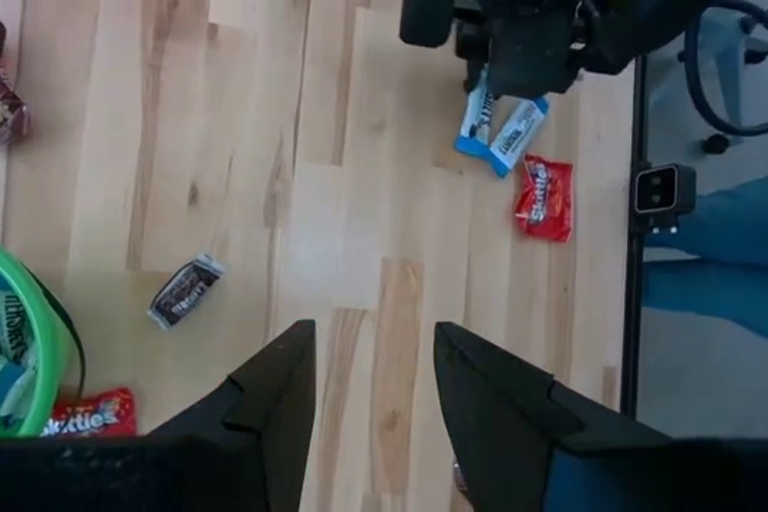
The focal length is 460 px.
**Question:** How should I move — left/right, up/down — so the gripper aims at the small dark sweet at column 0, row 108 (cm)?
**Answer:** 26.1 cm left and 4.6 cm up, roughly.

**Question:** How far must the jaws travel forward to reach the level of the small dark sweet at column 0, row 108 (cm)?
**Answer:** It's 26.1 cm.

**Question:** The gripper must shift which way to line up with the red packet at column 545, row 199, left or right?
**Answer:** Right for the red packet at column 545, row 199.

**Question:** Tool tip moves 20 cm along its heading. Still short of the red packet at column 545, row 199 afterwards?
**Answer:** yes

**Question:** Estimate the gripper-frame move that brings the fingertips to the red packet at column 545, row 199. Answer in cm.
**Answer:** Shift 19.5 cm right, 4.3 cm down and 34.9 cm forward.

